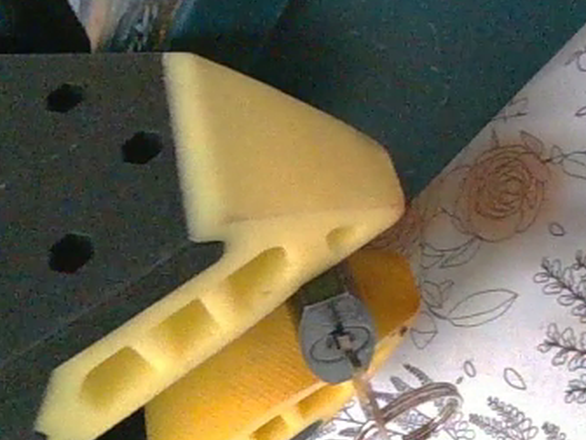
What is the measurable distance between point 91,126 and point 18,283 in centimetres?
2.5

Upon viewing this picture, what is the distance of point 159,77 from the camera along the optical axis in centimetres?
10.2

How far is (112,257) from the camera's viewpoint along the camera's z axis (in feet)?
0.280

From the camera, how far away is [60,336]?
81 mm

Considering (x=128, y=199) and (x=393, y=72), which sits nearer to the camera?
(x=128, y=199)

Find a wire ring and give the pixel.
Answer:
(405, 423)

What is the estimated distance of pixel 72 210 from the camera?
90mm

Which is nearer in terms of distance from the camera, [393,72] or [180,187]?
[180,187]

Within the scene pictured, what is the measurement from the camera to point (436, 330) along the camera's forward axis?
177 mm

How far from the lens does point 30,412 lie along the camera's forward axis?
8.6cm

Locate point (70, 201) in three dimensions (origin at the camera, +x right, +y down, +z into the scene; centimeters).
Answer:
(-2.9, -0.2, 9.1)

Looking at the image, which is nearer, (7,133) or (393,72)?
(7,133)

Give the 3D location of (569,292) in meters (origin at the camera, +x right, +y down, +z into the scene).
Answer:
(0.064, 0.017, 0.151)

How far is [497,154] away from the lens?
178 millimetres

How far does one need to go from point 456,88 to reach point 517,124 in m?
0.044

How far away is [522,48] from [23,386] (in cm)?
10.8

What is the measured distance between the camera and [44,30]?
0.551ft

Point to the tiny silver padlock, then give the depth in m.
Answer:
[339,329], 0.110 m
